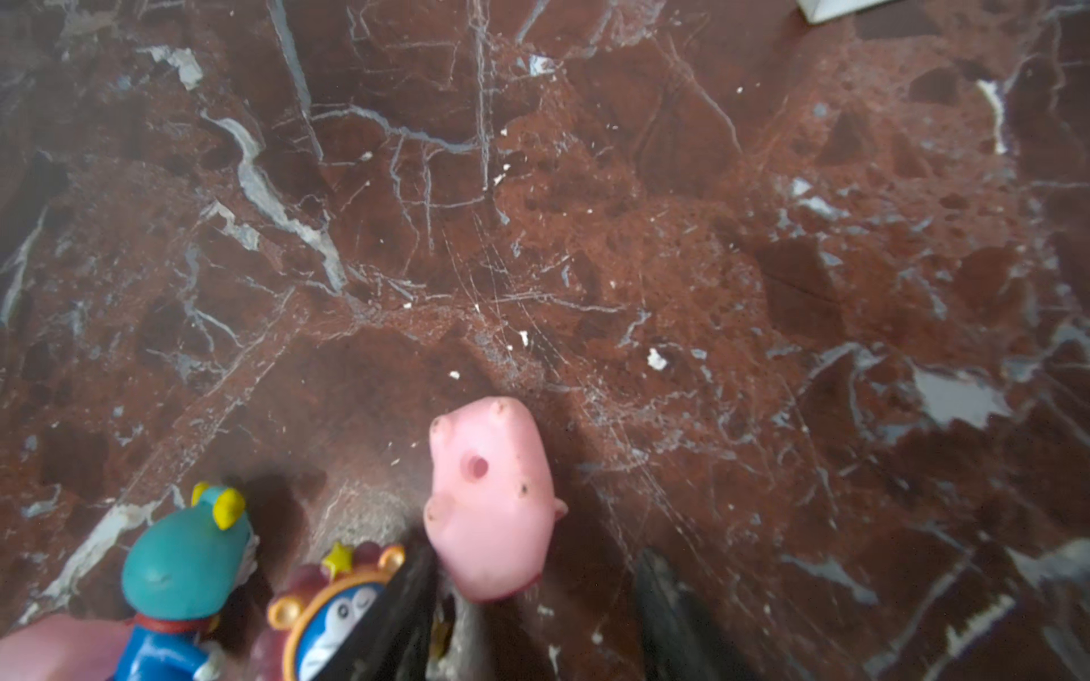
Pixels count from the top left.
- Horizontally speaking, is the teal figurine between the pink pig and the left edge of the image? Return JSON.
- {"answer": "yes"}
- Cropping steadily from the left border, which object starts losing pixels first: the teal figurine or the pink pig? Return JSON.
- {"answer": "the teal figurine"}
